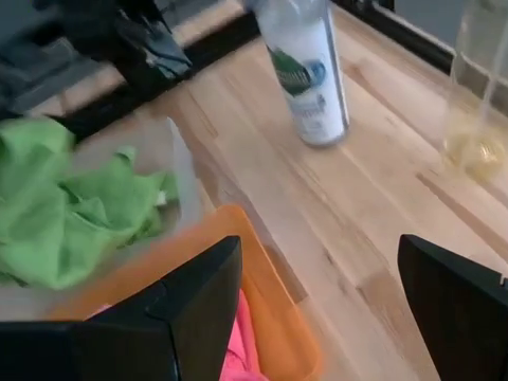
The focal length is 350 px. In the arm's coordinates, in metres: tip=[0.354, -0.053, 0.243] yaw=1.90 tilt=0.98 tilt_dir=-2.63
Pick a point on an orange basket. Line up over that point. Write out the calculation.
Orange basket: at (289, 354)
Where the gripper would land: (377, 363)
Gap right in the picture: about -0.083 m
Gap up in the picture: about 0.011 m
Picture right, in the arm's axes = (cos(yaw), sin(yaw)) = (cos(1.90), sin(1.90)) = (-0.323, 0.946)
Picture up, in the arm's axes = (-sin(yaw), cos(yaw)) = (-0.946, -0.323)
Move = gap right * picture right + gap up * picture up = -0.083 * (-0.323, 0.946) + 0.011 * (-0.946, -0.323) = (0.016, -0.082) m
Goal = tip + move = (0.354, -0.053) + (0.016, -0.082) = (0.370, -0.135) m
Distance to move = sqrt(0.016^2 + (-0.082)^2) = 0.084 m
Lined up to begin with (within 0.02 m)? 0.084 >= 0.02, so no
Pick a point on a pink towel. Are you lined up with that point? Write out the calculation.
Pink towel: at (241, 363)
Where the gripper would land: (377, 363)
Gap right in the picture: about -0.119 m
Gap up in the picture: about -0.001 m
Picture right, in the arm's axes = (cos(yaw), sin(yaw)) = (cos(1.90), sin(1.90)) = (-0.323, 0.946)
Picture up, in the arm's axes = (-sin(yaw), cos(yaw)) = (-0.946, -0.323)
Move = gap right * picture right + gap up * picture up = -0.119 * (-0.323, 0.946) + (-0.001) * (-0.946, -0.323) = (0.039, -0.112) m
Goal = tip + move = (0.354, -0.053) + (0.039, -0.112) = (0.393, -0.165) m
Distance to move = sqrt(0.039^2 + (-0.112)^2) = 0.119 m
Lined up (within 0.02 m)? 0.119 >= 0.02, so no
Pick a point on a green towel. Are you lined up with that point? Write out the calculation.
Green towel: at (58, 217)
Where the gripper would land: (377, 363)
Gap right in the picture: about -0.309 m
Gap up in the picture: about 0.136 m
Picture right, in the arm's axes = (cos(yaw), sin(yaw)) = (cos(1.90), sin(1.90)) = (-0.323, 0.946)
Picture up, in the arm's axes = (-sin(yaw), cos(yaw)) = (-0.946, -0.323)
Move = gap right * picture right + gap up * picture up = -0.309 * (-0.323, 0.946) + 0.136 * (-0.946, -0.323) = (-0.029, -0.336) m
Goal = tip + move = (0.354, -0.053) + (-0.029, -0.336) = (0.325, -0.389) m
Distance to move = sqrt((-0.029)^2 + (-0.336)^2) = 0.337 m
Lined up (within 0.02 m)? 0.337 >= 0.02, so no
